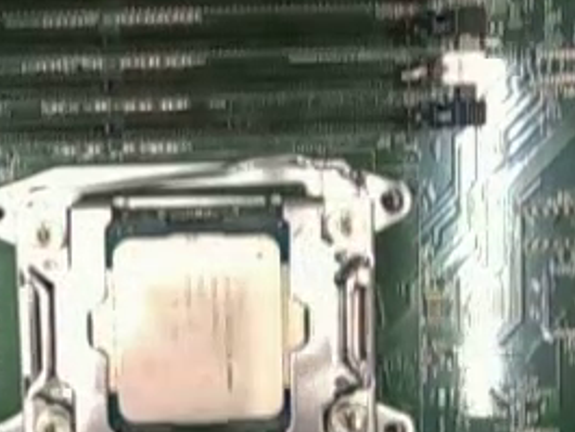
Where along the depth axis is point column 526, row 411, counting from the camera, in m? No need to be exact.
It's roughly 0.22 metres from the lens.
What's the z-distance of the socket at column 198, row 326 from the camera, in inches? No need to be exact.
It's 8 inches away.
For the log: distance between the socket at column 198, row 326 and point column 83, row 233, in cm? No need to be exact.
Close to 3 centimetres.
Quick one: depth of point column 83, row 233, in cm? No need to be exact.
20 centimetres, roughly.
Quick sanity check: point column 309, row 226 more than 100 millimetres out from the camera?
Yes
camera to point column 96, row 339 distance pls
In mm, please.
It's about 198 millimetres away.
